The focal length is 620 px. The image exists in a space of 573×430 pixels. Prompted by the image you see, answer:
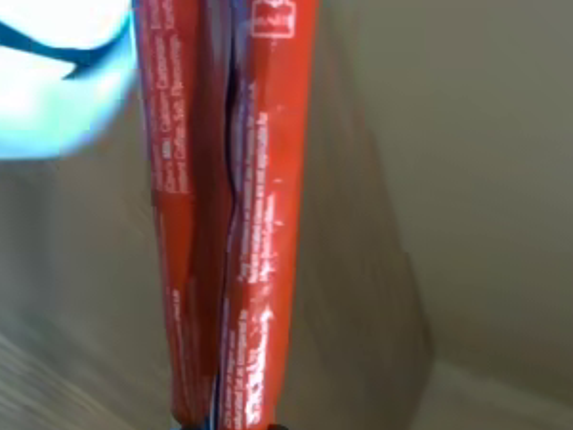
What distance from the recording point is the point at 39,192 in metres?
0.202

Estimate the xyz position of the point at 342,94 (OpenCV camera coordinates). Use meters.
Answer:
(0.034, -0.074, 0.385)

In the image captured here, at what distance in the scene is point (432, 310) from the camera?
0.647 meters

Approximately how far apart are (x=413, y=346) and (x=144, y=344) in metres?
0.445

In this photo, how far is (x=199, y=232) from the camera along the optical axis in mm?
82

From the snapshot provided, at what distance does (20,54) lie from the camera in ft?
0.379

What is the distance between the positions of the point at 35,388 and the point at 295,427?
0.252m

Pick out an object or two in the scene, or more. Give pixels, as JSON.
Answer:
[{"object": "thin red packet", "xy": [226, 172]}]

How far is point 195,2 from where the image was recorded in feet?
0.242

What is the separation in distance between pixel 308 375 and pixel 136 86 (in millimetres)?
270

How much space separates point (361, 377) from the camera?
53.6cm

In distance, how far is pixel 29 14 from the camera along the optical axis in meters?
0.113

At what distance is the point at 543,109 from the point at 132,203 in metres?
0.235

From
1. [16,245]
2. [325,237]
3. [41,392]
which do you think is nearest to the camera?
[16,245]

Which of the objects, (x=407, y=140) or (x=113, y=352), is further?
(x=407, y=140)

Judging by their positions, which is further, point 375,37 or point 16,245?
point 375,37

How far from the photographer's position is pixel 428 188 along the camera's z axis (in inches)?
18.38

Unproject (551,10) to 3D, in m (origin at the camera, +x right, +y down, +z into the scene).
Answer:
(0.121, -0.094, 0.297)
